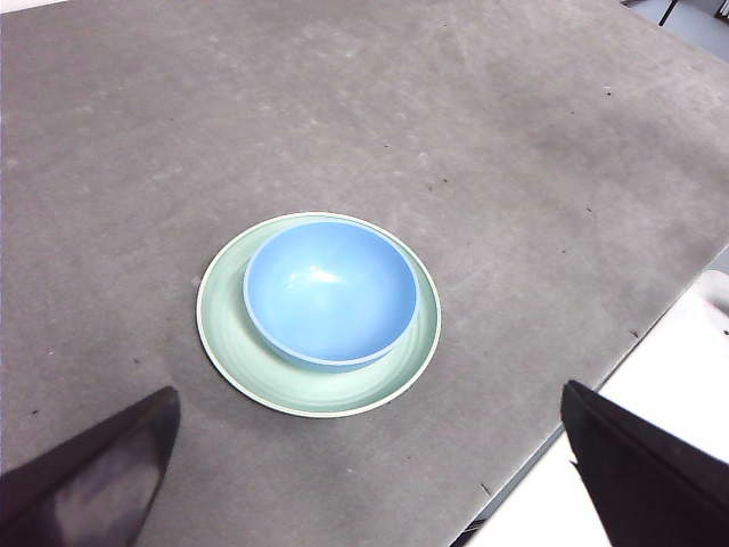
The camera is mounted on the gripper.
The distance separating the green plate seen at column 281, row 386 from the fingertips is 12 in.
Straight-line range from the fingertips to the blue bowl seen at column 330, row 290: 13 in.
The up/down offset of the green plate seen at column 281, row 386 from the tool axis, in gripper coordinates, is 6 in down.
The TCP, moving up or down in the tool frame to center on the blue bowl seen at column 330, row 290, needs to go 4 in down.
